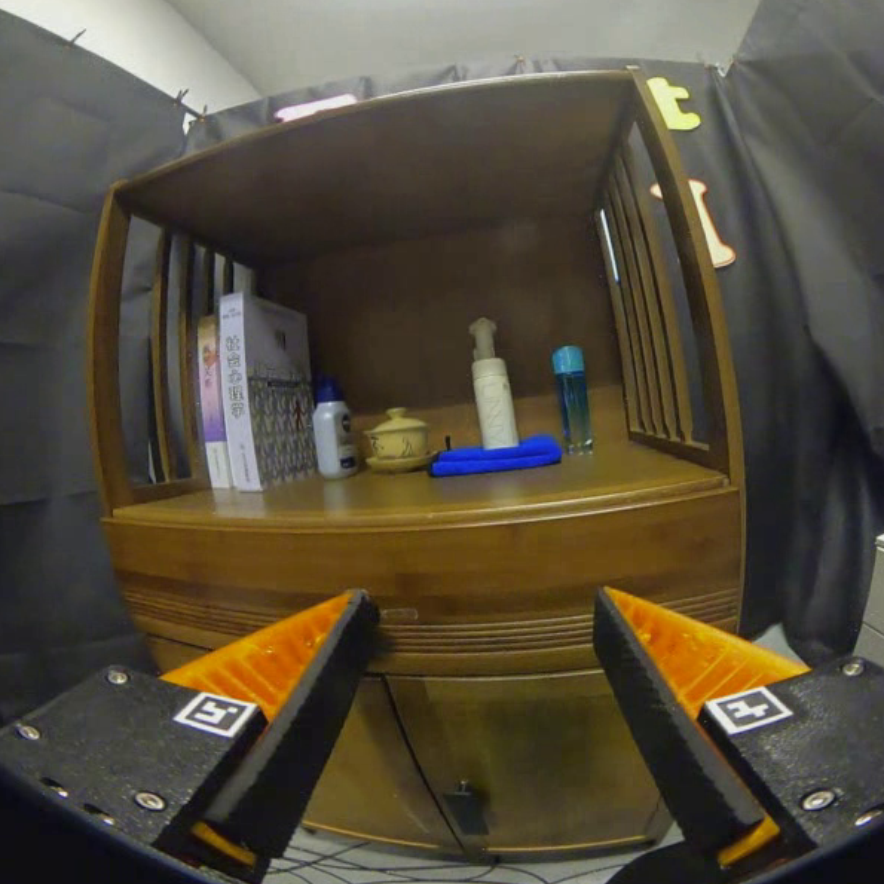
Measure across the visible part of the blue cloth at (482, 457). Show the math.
Real span ≈ 14.4 cm
Edge pixels: (433, 464), (561, 448)
Span in pixels = √((561 − 433)² + (464 − 448)²) = 129 px
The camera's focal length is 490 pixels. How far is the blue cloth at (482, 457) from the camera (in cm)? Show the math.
Distance = focal length × real span ÷ span in pixels = 490 × 14.4 ÷ 129 = 54.7 cm
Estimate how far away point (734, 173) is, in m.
1.089
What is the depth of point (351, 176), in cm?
49.1
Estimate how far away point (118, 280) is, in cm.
40.2
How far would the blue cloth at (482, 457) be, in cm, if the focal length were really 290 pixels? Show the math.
Distance = focal length × real span ÷ span in pixels = 290 × 14.4 ÷ 129 = 32.4 cm
